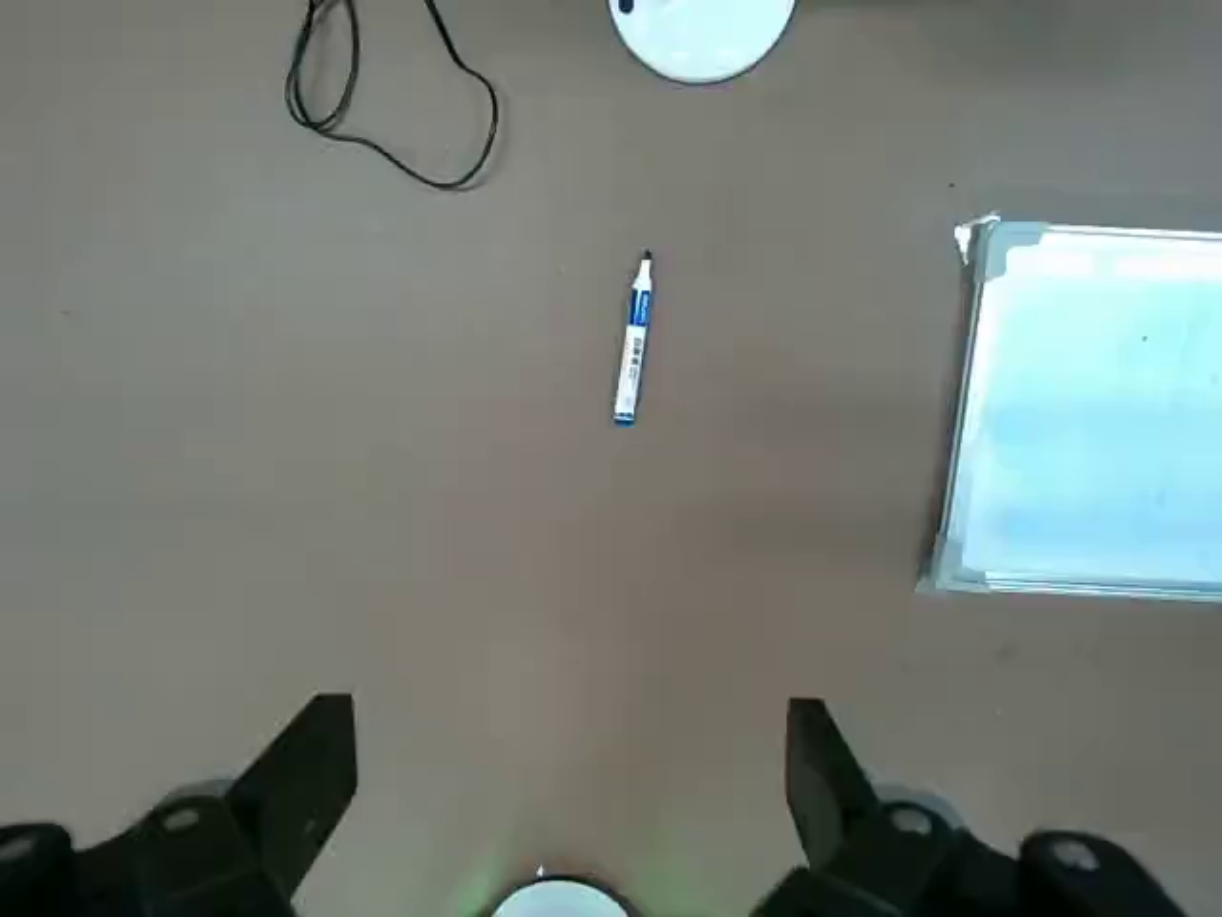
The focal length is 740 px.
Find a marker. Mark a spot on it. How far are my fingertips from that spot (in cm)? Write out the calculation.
Where the fingertips would meet: at (575, 709), depth: about 15.6 cm
Marker: at (634, 363), depth: about 58.9 cm
Forward = object depth - fingertip depth = 58.9 - 15.6 = 43.3 cm
Right of the fingertips: about 2.5 cm
Down from the fingertips: about -13.4 cm
Total distance = sqrt(forward^2 + right^2 + down^2) = sqrt(43.3^2 + 2.5^2 + (-13.4)^2) = 45.4 cm
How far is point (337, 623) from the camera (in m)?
0.65
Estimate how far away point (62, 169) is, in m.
0.58
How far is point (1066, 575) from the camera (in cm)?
61.4
